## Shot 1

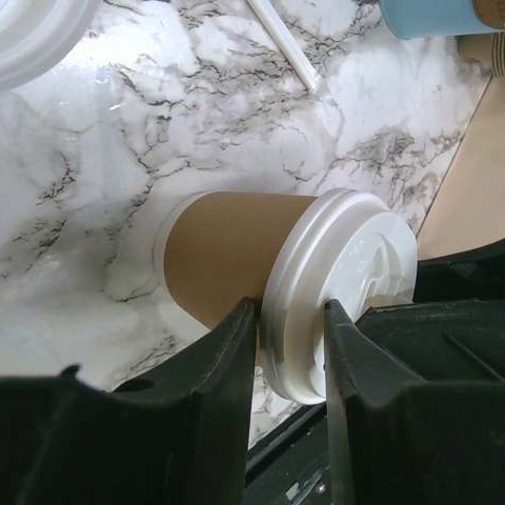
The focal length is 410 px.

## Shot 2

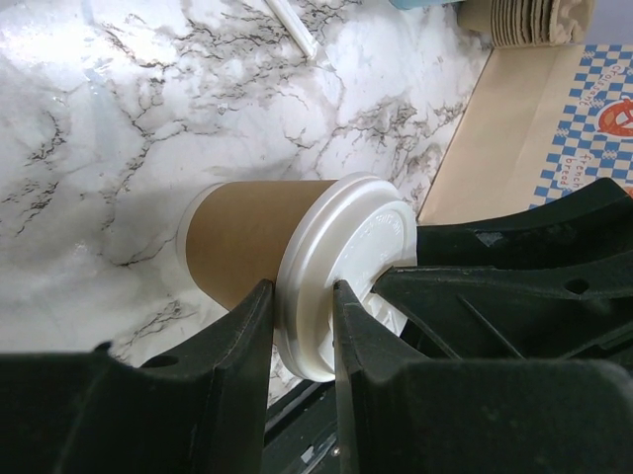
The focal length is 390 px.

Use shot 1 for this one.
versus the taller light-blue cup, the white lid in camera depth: closer
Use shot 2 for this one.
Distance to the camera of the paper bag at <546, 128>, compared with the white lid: farther.
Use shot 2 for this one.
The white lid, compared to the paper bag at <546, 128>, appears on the left side in the image.
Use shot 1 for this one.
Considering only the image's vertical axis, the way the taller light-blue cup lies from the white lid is up.
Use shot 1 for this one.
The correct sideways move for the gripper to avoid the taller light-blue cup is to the left.
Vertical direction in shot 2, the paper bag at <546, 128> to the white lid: down.
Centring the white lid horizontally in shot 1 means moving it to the left.
